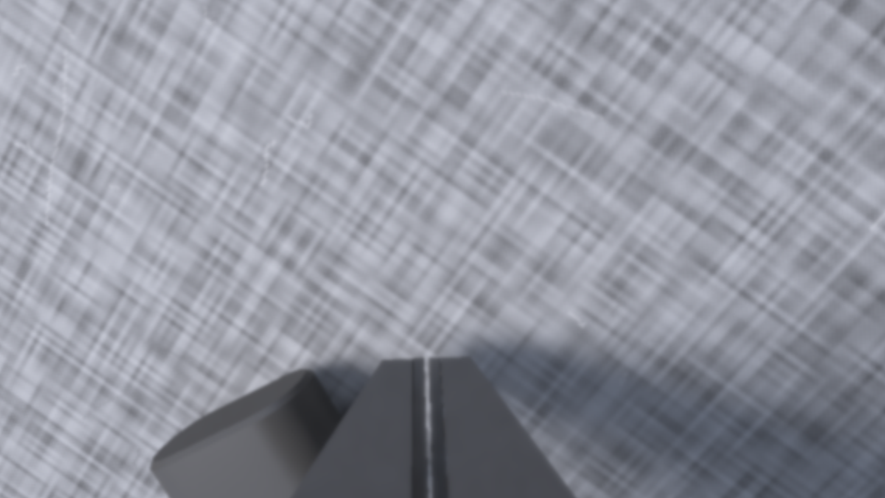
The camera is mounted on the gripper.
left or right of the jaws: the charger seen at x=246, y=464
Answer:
Left.
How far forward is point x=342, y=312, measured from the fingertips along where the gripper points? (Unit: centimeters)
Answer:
1.6 centimeters.
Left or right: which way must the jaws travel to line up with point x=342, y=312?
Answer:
Left.
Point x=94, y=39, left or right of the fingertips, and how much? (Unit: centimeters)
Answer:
6.6 centimeters to the left.
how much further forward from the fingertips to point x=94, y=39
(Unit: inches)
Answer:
1.6 inches.
